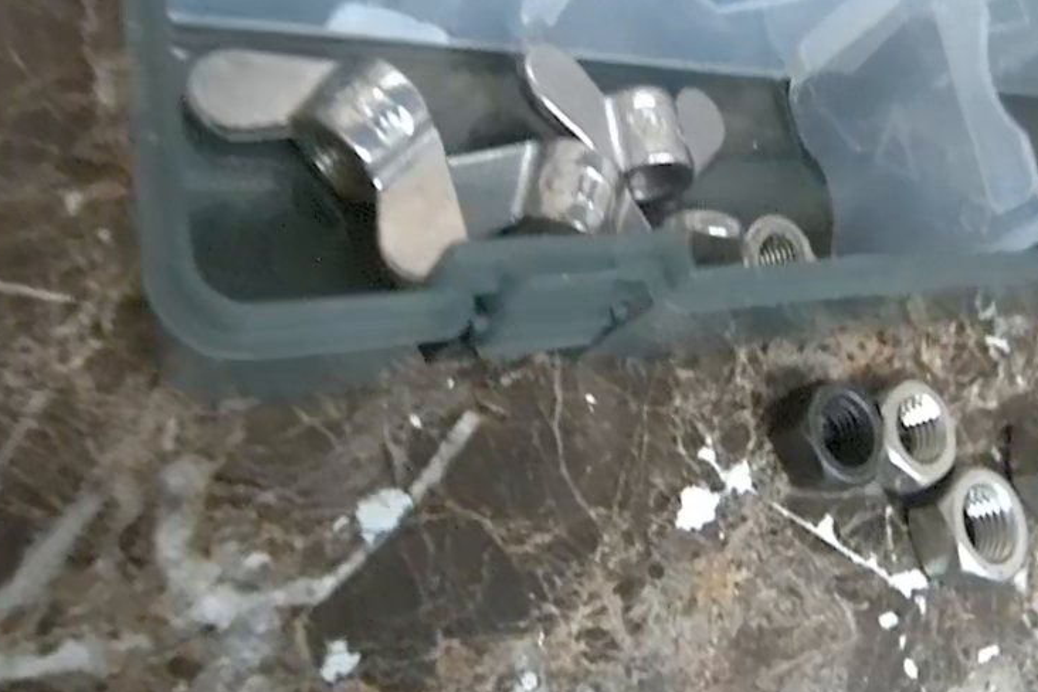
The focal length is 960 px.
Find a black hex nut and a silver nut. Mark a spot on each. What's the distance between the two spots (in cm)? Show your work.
Black hex nut: at (820, 421), depth ≈ 20.5 cm
Silver nut: at (972, 533), depth ≈ 22.2 cm
Offset across the image ≈ 4.7 cm
Depth offset = 22.2 - 20.5 = 1.7 cm
Straight-line distance = sqrt(offset across the image^2 + depth offset^2) = sqrt(4.7^2 + 1.7^2) = 5.0 cm
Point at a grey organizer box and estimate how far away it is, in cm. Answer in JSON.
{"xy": [980, 37], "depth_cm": 18.5}
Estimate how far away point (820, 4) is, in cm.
20.4
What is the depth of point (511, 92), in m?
0.19
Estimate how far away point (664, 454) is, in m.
0.19
